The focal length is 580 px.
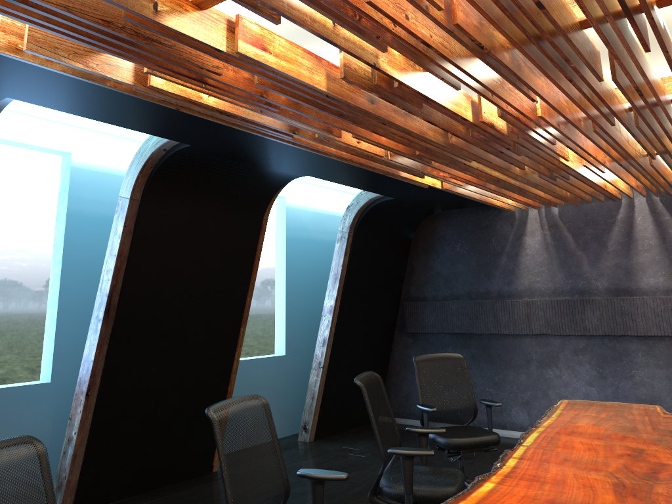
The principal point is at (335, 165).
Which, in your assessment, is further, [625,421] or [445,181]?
[445,181]

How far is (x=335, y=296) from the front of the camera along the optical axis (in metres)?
7.57

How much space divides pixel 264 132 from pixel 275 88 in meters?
0.87

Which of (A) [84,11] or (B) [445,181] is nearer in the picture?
(A) [84,11]

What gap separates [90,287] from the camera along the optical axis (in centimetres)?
587

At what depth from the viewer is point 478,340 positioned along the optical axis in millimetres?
8004

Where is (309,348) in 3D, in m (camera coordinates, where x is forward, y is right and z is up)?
(8.42, -0.39, -2.68)

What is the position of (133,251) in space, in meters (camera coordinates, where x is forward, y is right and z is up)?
(5.10, -1.79, -0.76)

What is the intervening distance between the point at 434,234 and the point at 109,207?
15.4 feet

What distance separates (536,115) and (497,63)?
110cm

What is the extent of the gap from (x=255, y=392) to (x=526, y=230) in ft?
13.8

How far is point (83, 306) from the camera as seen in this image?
5781mm

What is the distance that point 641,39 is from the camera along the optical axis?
2751mm

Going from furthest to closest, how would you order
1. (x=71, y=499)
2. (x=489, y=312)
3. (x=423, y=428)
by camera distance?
1. (x=489, y=312)
2. (x=71, y=499)
3. (x=423, y=428)

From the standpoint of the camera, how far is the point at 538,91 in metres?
3.41

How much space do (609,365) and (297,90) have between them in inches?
229

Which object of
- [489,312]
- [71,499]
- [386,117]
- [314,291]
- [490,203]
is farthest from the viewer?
[314,291]

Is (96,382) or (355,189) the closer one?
(96,382)

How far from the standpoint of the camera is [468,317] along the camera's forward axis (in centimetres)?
811

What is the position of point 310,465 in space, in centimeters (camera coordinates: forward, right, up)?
(630, -28, -328)

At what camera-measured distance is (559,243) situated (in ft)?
24.9

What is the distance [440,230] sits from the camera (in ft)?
28.3

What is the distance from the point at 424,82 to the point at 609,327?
17.0ft
